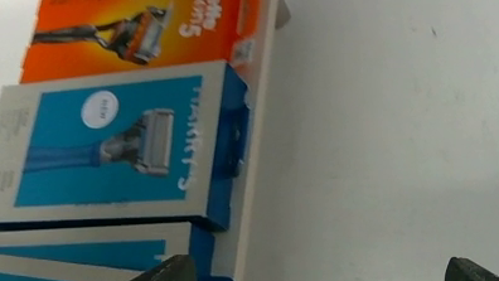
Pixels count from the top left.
(1) To put the blue-and-white razor box at <141, 145> at the image centre by sliding the object itself, should it move right or left?
(A) right
(B) left
Solution: A
(2) To tow the blue-and-white razor box at <141, 145> toward the nearer side edge of the picture, do you pull it left?
(A) yes
(B) no
Solution: A
(3) In the camera image, with column numbers increasing rightward, does the orange pack have a smaller or larger column number than the gripper?
(A) larger
(B) smaller
Solution: B
